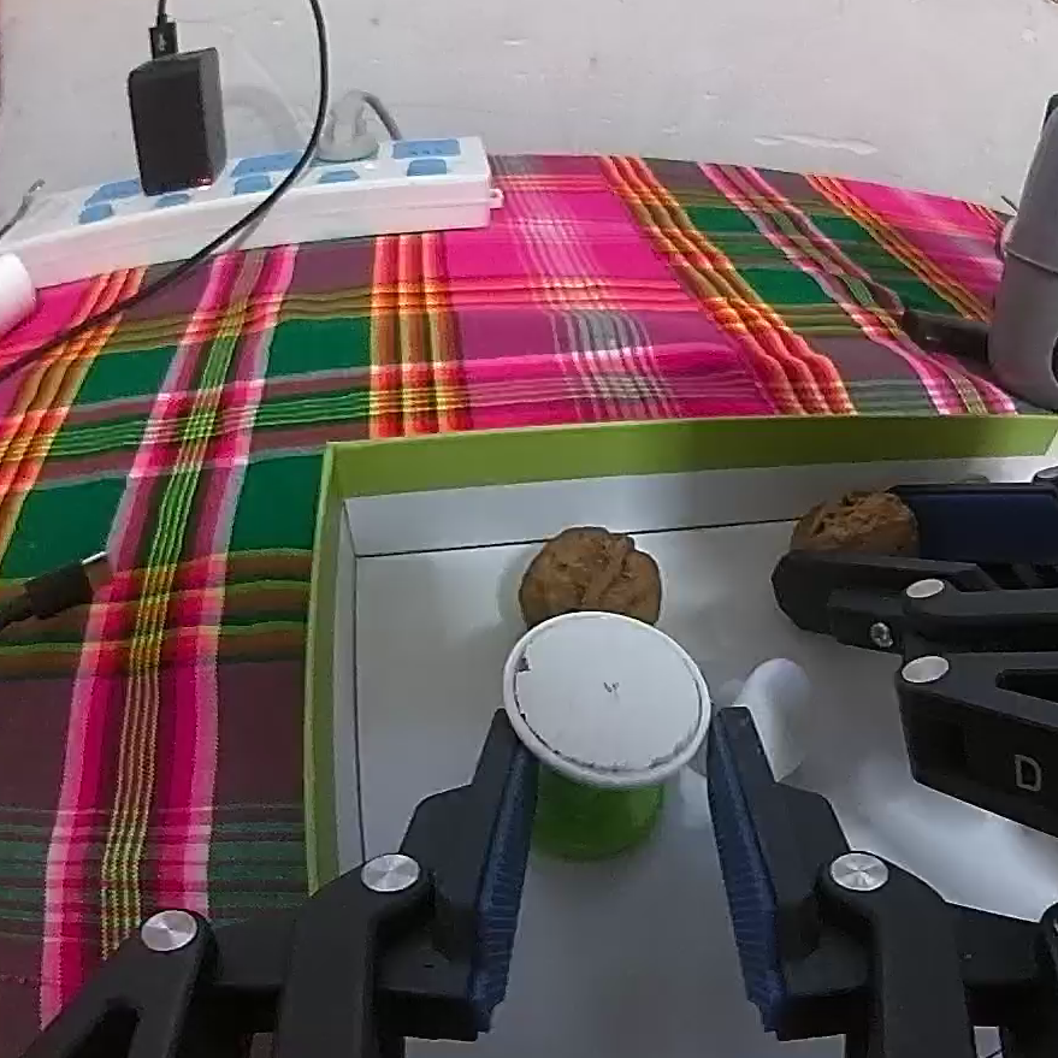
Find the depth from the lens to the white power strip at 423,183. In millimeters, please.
290 millimeters.
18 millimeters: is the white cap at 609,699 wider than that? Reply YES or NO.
YES.
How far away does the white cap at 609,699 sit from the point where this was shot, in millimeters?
111 millimeters.
